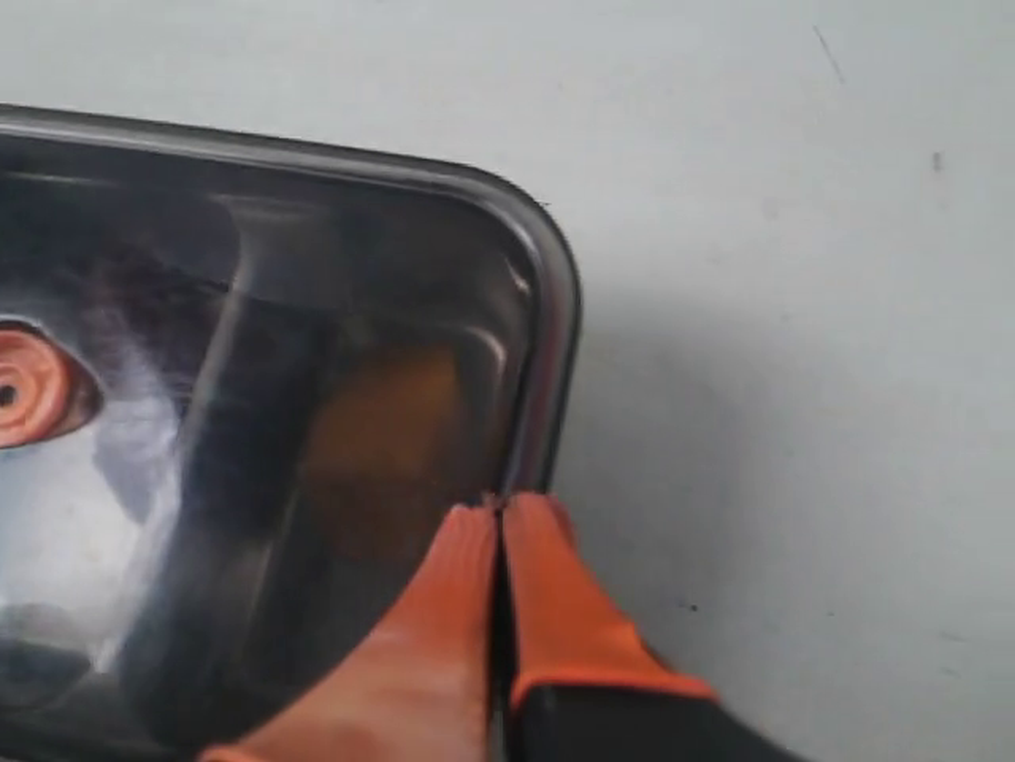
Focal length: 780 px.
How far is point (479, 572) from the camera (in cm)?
9.2
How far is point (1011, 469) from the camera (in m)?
0.233
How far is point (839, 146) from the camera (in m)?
0.283
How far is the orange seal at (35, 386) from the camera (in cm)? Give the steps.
True size ≈ 2.6 cm
Opposite edges: (35, 334), (35, 440)
Apparent size = 440 − 334 = 106 px
Distance = focal length × true size / apparent size = 780 × 2.6 / 106 = 19.1 cm
